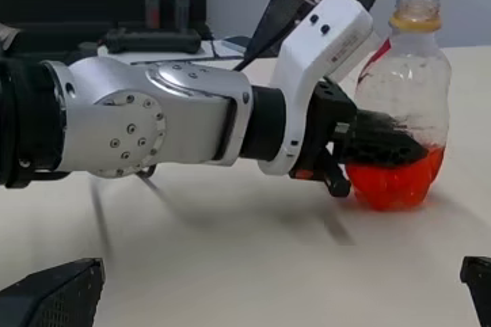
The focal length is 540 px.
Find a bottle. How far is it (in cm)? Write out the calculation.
Location: (404, 82)
Edges: (355, 96), (448, 108)
Span in pixels = √((448 - 355)² + (108 - 96)²) = 94 px
Real span ≈ 6.3 cm
Depth = focal length × real span / span in pixels = 540 × 6.3 / 94 = 36.2 cm
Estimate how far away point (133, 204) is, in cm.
39.8
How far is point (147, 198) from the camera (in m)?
0.405
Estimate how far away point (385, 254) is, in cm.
36.1
